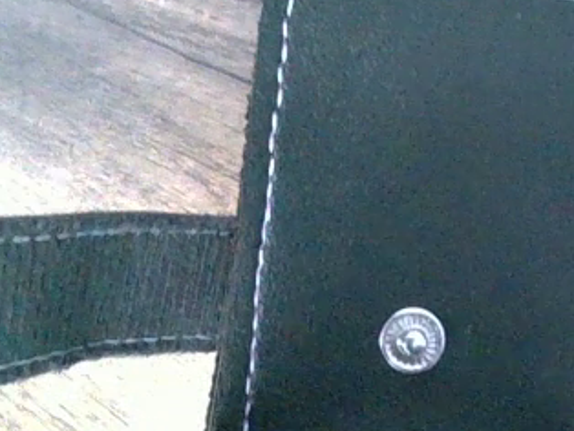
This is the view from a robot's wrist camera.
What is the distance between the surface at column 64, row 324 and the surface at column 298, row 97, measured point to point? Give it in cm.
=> 4.2 centimetres.
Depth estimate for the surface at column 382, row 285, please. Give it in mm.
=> 95 millimetres.
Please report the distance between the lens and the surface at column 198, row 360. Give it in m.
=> 0.167 metres.
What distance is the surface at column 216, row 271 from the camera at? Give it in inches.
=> 4.1 inches.
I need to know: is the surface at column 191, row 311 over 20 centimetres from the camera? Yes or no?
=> No.
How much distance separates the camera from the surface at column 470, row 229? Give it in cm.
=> 9.5 centimetres.
